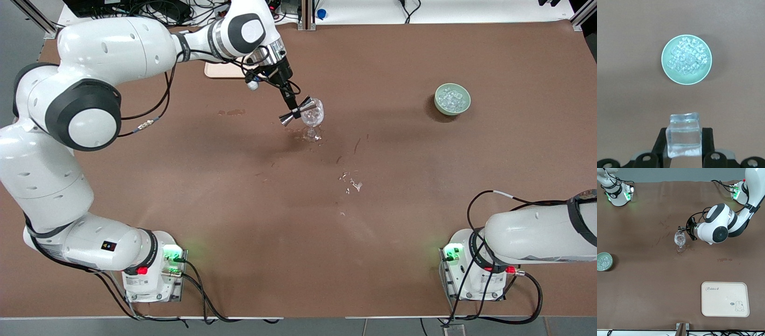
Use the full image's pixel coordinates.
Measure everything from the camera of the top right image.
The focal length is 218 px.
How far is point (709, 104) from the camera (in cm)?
63.9
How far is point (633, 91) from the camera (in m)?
0.643
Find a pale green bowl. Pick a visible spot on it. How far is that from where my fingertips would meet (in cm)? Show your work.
Where the fingertips would meet: at (686, 139), depth: about 16.4 cm
Pale green bowl: at (667, 71), depth: about 58.9 cm
Ahead = object depth - fingertip depth = 58.9 - 16.4 = 42.5 cm
Right of the fingertips: about -8.0 cm
Down from the fingertips: about -3.0 cm
Distance = sqrt(ahead^2 + right^2 + down^2) = sqrt(42.5^2 + (-8.0)^2 + (-3.0)^2) = 43.4 cm
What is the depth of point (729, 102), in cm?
63.6
